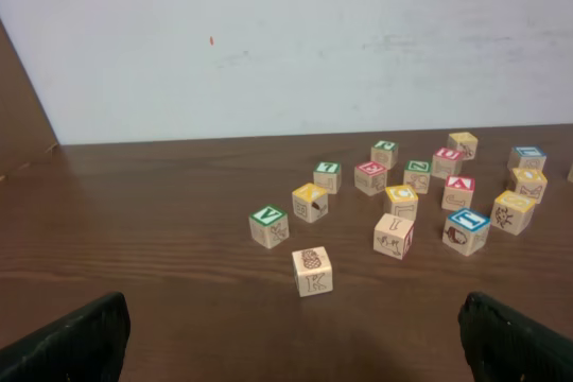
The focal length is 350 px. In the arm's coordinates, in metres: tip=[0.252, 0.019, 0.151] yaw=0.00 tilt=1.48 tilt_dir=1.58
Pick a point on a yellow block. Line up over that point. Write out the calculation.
Yellow block: pixel (310, 200)
Going straight down, the gripper lands: below the image
Offset right in the image ≈ 0.012 m
Offset up in the image ≈ 0.257 m
Image right, in the arm's axes = (cos(yaw), sin(yaw)) = (cos(0.00), sin(0.00)) = (1.000, 0.000)
Image up, in the arm's axes = (-sin(yaw), cos(yaw)) = (0.000, 1.000)
Move = offset right × image right + offset up × image up = 0.012 × (1.000, 0.000) + 0.257 × (0.000, 1.000) = (0.012, 0.257) m
Goal = tip + move = (0.252, 0.019) + (0.012, 0.257) = (0.264, 0.276) m
Distance to move = √(0.012² + 0.257²) = 0.257 m
Lined up before moving (within 0.02 m)? 0.257 ≥ 0.02, so no
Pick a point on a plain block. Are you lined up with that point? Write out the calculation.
Plain block: pixel (311, 270)
Going straight down, the gripper lands: below the image
Offset right in the image ≈ 0.009 m
Offset up in the image ≈ 0.151 m
Image right, in the arm's axes = (cos(yaw), sin(yaw)) = (cos(0.00), sin(0.00)) = (1.000, 0.000)
Image up, in the arm's axes = (-sin(yaw), cos(yaw)) = (0.000, 1.000)
Move = offset right × image right + offset up × image up = 0.009 × (1.000, 0.000) + 0.151 × (0.000, 1.000) = (0.009, 0.151) m
Goal = tip + move = (0.252, 0.019) + (0.009, 0.151) = (0.261, 0.170) m
Distance to move = √(0.009² + 0.151²) = 0.151 m
Lined up (within 0.02 m)? 0.151 ≥ 0.02, so no
